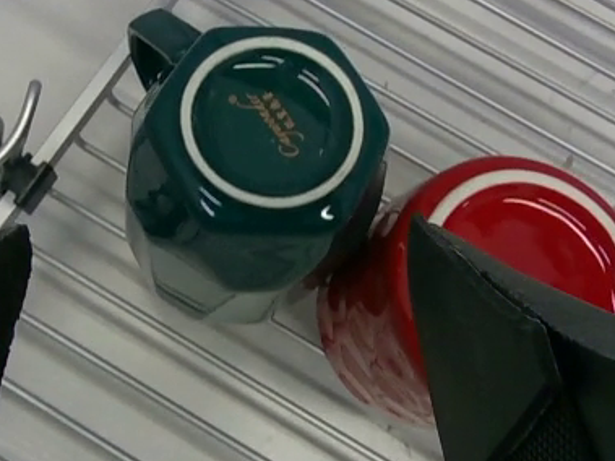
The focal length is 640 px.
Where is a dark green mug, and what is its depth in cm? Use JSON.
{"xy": [258, 164], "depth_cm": 15.5}
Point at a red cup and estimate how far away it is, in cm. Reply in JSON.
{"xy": [524, 211], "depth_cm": 18.6}
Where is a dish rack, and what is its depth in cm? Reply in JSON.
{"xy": [153, 430], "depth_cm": 27.8}
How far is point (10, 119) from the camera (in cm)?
31.6
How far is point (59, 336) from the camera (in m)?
0.28
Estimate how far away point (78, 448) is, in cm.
27.2
